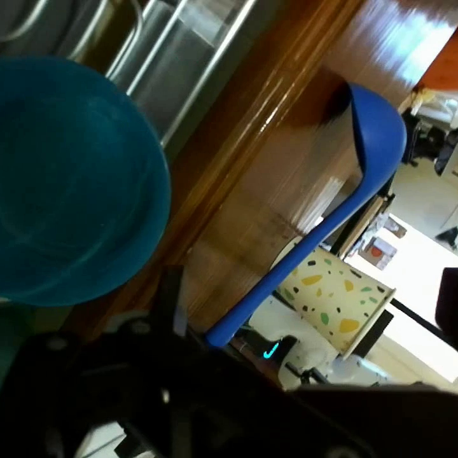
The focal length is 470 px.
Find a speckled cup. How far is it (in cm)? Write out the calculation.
Position in the image: (333, 292)
Edges: (311, 323), (353, 268)
Size in pixels = √((353 − 311)² + (323 − 268)²) = 69 px
Physical size ≈ 6.9 cm
Distance from the camera = focal length × physical size ÷ size in pixels = 470 × 6.9 ÷ 69 = 47.0 cm
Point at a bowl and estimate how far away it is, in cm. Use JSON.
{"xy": [41, 179], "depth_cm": 26.2}
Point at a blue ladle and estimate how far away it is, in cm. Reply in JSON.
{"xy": [307, 249], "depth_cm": 33.8}
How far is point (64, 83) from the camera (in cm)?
23.3
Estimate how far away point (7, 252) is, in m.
0.256
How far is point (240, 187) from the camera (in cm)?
29.9
